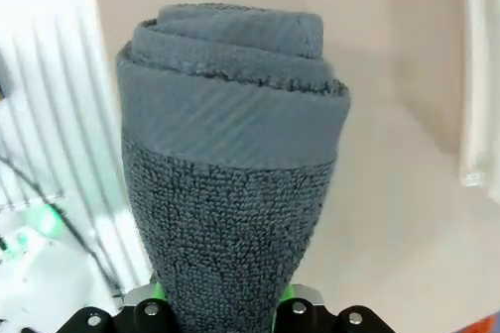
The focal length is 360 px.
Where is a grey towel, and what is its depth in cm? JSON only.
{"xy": [235, 105], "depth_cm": 7.3}
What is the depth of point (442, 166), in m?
0.318
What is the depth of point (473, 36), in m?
0.253
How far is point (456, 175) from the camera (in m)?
0.325
